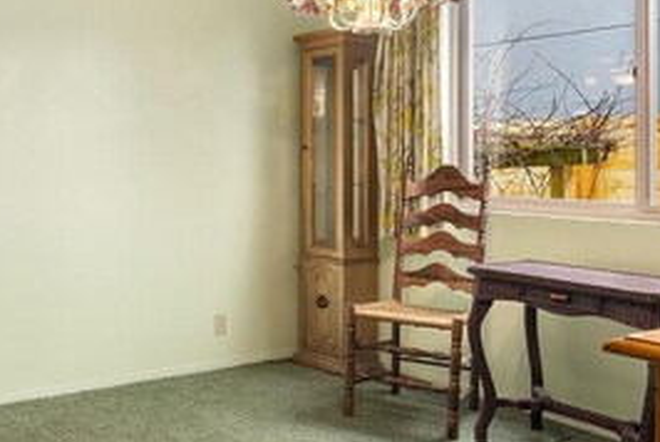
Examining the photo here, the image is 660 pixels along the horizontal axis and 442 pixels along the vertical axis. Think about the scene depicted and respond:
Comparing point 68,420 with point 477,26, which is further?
point 477,26

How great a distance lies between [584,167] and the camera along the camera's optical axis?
4.02 meters

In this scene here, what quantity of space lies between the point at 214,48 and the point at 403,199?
4.19ft

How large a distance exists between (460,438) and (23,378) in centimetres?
196

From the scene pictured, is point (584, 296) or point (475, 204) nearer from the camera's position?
point (584, 296)

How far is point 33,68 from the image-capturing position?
12.4 feet

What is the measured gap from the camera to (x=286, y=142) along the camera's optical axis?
4.80 meters

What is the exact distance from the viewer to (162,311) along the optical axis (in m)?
4.34

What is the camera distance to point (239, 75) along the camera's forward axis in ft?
15.0

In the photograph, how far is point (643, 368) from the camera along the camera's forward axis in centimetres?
362

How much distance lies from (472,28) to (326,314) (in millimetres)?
1655

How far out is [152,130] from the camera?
167 inches

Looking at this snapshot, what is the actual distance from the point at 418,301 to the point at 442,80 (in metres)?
1.13

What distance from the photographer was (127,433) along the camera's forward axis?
11.3ft

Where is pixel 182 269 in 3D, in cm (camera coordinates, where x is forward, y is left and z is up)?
(441, 79, -26)

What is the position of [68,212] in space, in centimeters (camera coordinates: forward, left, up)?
(395, 127, 4)

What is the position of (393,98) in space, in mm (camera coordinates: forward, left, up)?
(4430, -307, 634)

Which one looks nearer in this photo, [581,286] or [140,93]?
[581,286]

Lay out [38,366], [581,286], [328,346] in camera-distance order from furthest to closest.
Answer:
[328,346] → [38,366] → [581,286]

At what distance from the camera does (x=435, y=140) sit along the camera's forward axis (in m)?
4.33

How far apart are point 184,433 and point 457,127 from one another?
208 cm

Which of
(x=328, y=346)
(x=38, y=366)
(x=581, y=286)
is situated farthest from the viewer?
(x=328, y=346)

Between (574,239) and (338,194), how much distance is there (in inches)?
47.9
